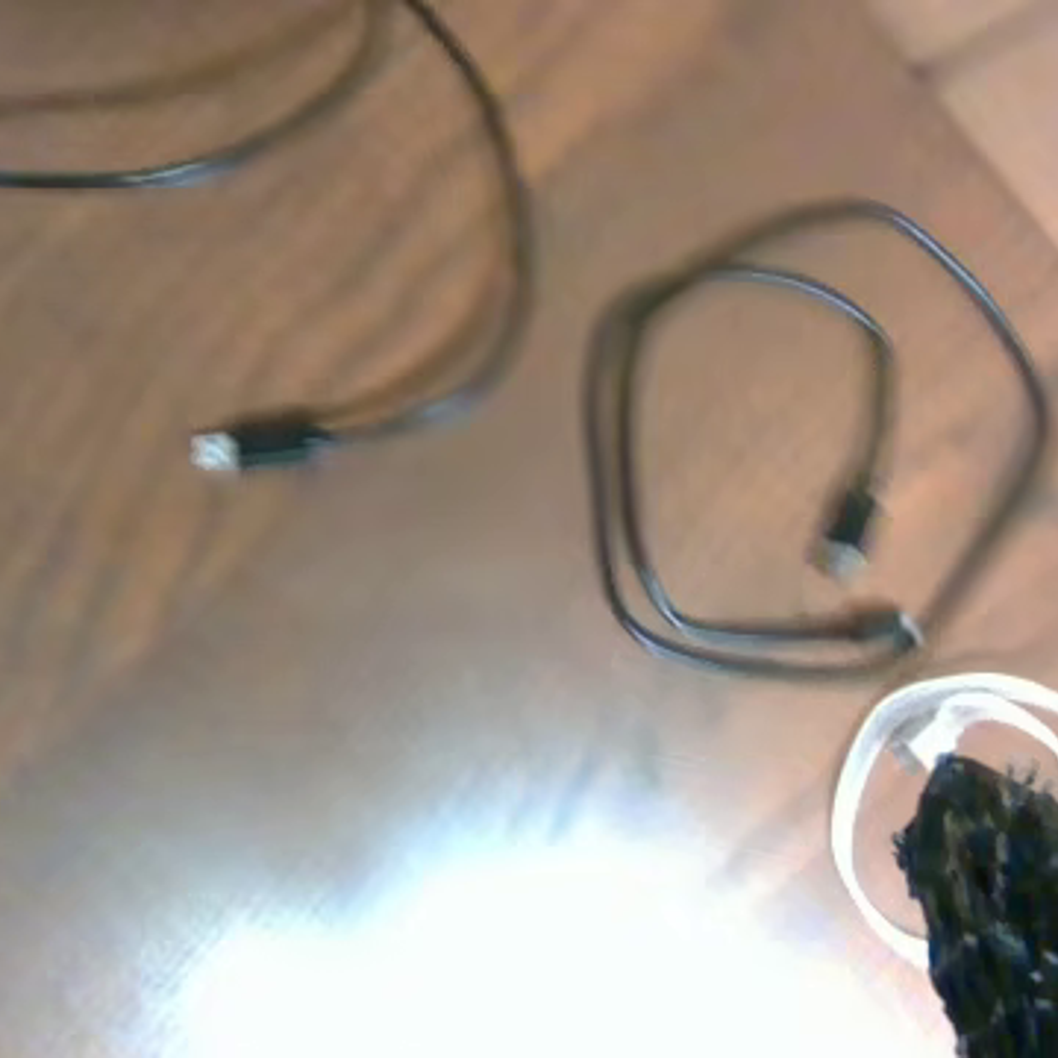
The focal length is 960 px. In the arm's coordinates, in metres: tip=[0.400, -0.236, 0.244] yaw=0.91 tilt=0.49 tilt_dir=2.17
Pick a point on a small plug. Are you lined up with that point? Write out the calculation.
Small plug: pixel (283, 439)
Spot straight below the gripper: (301, 647)
Error right in the picture ~ -0.008 m
Error up in the picture ~ 0.075 m
Picture right, in the arm's axes = (cos(yaw), sin(yaw)) = (cos(0.91), sin(0.91)) = (0.614, 0.790)
Picture up, in the arm's axes = (-sin(yaw), cos(yaw)) = (-0.790, 0.614)
Move = error right * picture right + error up * picture up = -0.008 * (0.614, 0.790) + 0.075 * (-0.790, 0.614) = (-0.064, 0.040) m
Goal = tip + move = (0.400, -0.236) + (-0.064, 0.040) = (0.336, -0.196) m
Distance to move = sqrt((-0.064)**2 + 0.040**2) = 0.075 m
Lined up (within 0.02 m)? 0.075 >= 0.02, so no
